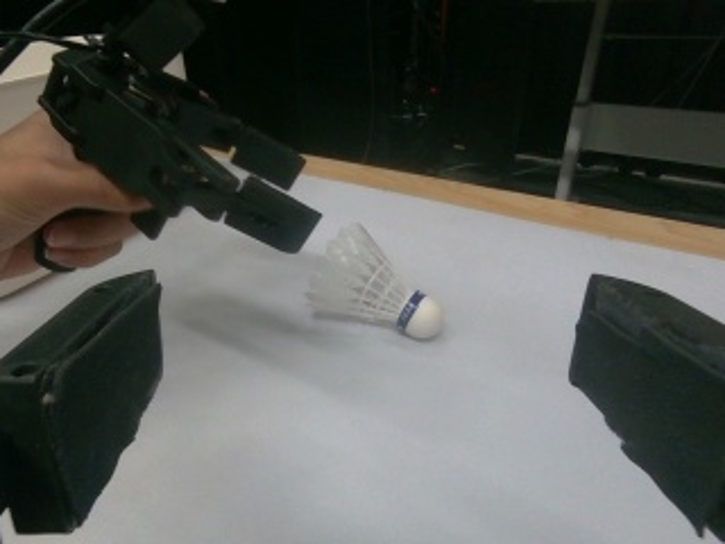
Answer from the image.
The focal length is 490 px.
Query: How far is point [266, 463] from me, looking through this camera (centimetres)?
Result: 23.3 centimetres
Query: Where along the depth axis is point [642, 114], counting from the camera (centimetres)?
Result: 158.1 centimetres
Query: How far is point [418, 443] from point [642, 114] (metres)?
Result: 1.669 metres
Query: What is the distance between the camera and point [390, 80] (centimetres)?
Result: 171.7 centimetres
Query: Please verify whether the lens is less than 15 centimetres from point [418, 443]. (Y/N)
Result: N
